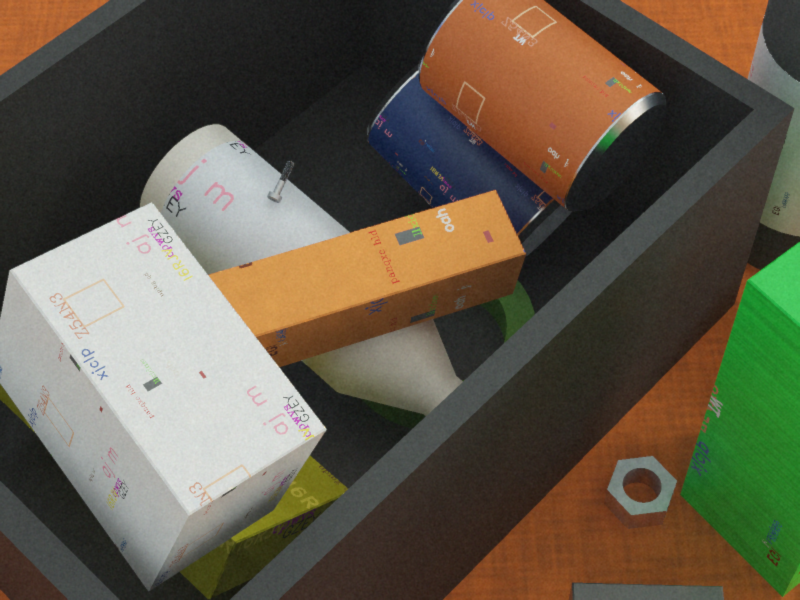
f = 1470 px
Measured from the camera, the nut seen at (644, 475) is 30.6 in away.
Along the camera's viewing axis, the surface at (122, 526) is 23.7 in out.
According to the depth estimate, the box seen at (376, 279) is 27.4 in from the camera.
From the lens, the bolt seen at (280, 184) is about 29.9 in away.
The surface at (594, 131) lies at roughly 27.6 in from the camera.
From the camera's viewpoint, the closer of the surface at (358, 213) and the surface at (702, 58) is the surface at (702, 58).
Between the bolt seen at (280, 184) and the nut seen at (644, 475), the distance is 9.7 in.
